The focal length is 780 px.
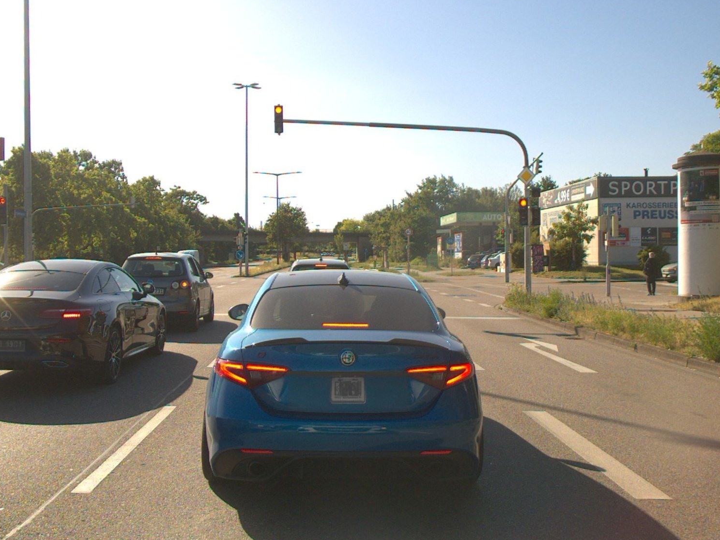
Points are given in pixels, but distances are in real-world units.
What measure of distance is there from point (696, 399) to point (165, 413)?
5.95 metres

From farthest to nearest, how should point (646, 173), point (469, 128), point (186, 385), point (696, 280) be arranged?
point (646, 173) > point (469, 128) > point (696, 280) > point (186, 385)

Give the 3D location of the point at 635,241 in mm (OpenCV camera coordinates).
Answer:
(19598, -1946, 56010)

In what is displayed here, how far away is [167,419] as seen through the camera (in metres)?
7.38

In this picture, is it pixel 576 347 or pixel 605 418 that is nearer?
pixel 605 418

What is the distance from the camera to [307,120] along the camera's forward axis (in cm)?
2459

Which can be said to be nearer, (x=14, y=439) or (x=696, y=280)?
(x=14, y=439)

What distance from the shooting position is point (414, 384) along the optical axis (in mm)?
4605

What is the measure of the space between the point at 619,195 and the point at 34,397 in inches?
2072

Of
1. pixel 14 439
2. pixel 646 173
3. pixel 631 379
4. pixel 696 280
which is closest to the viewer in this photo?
pixel 14 439

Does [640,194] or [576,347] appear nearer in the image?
[576,347]

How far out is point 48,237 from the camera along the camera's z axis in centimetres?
6954

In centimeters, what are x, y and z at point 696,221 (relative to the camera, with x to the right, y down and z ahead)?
(970, -134, 2275)

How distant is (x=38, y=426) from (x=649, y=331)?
35.0 feet

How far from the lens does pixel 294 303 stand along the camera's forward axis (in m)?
4.97

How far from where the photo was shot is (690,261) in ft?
75.1

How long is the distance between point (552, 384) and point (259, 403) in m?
6.15

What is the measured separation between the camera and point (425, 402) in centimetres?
460

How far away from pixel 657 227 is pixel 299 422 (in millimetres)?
56005

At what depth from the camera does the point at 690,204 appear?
22812 mm

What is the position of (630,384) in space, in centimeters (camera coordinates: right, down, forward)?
(344, 139, 1006)

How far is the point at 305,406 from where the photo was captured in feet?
15.1

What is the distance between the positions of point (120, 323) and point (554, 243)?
53707 millimetres
